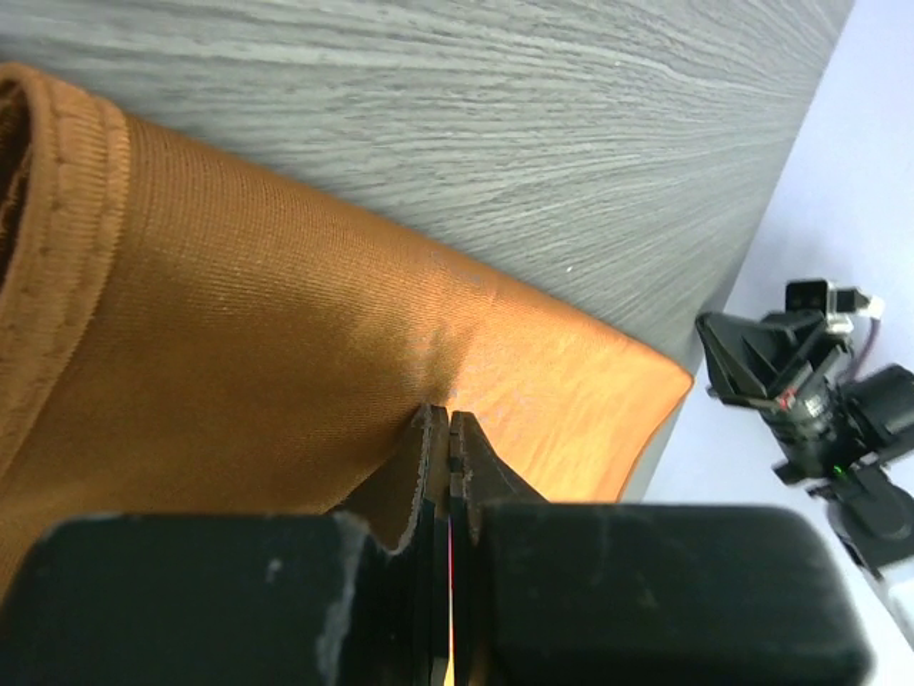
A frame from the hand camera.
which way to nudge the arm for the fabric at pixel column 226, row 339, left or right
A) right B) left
B
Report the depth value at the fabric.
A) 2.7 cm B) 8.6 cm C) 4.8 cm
B
